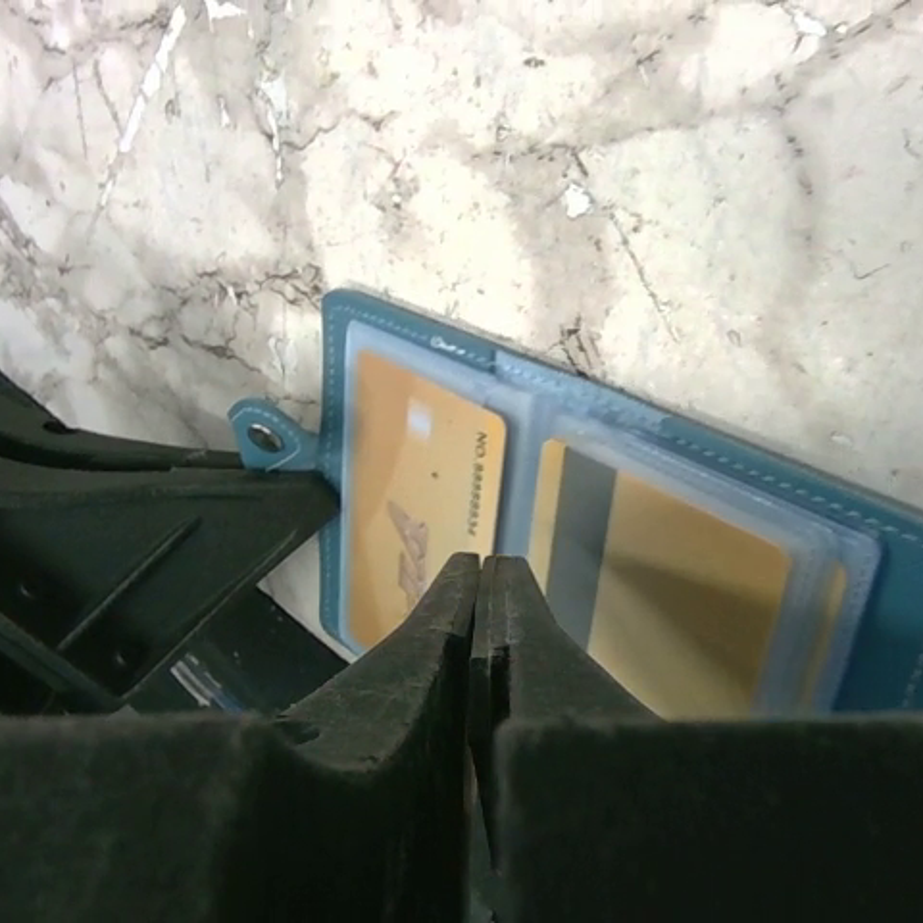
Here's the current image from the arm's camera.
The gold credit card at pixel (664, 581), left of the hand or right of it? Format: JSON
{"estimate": "right"}
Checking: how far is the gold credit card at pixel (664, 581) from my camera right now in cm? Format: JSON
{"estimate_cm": 16.2}
